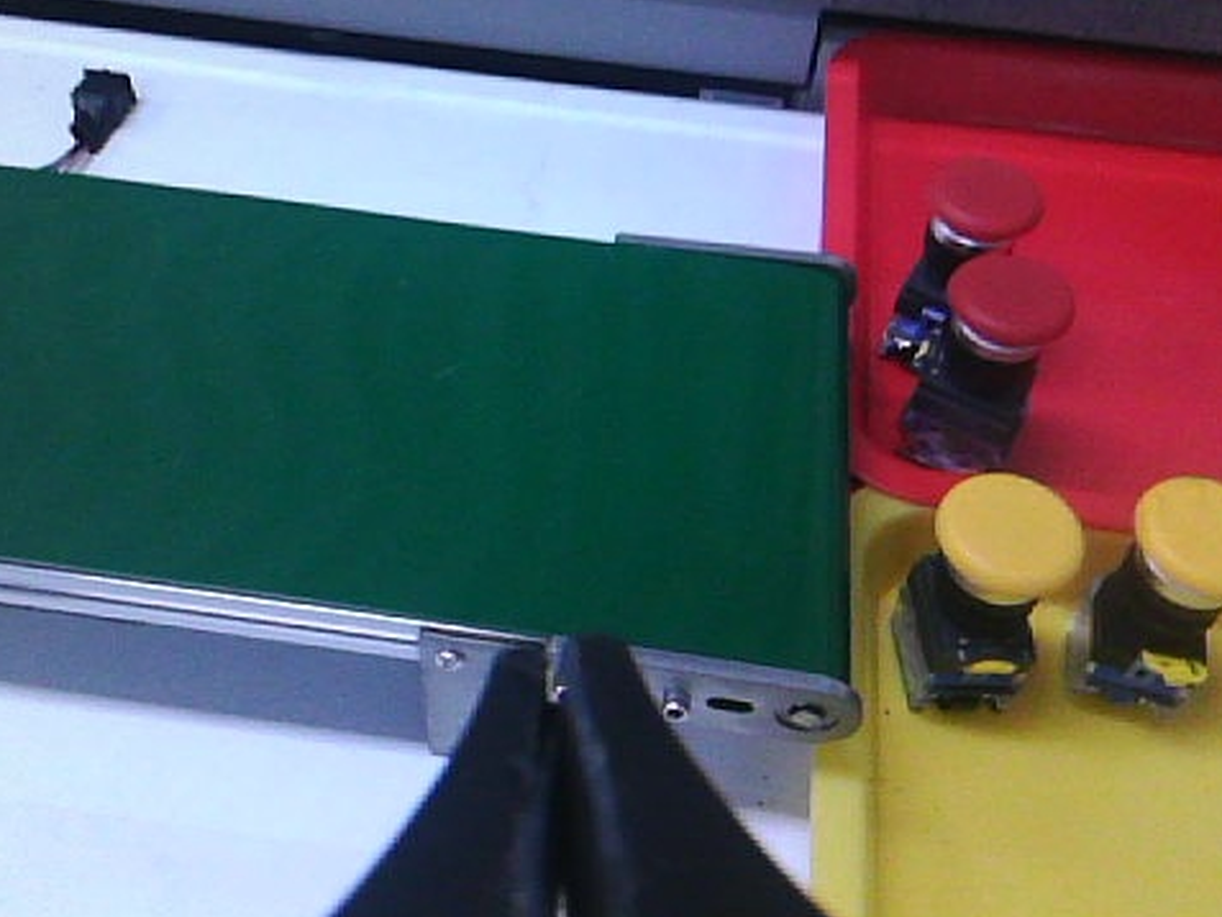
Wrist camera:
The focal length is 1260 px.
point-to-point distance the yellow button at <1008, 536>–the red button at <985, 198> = 13.7 centimetres
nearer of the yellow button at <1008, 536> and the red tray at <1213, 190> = The yellow button
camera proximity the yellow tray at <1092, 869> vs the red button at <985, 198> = The yellow tray
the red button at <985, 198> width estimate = 3.6 centimetres
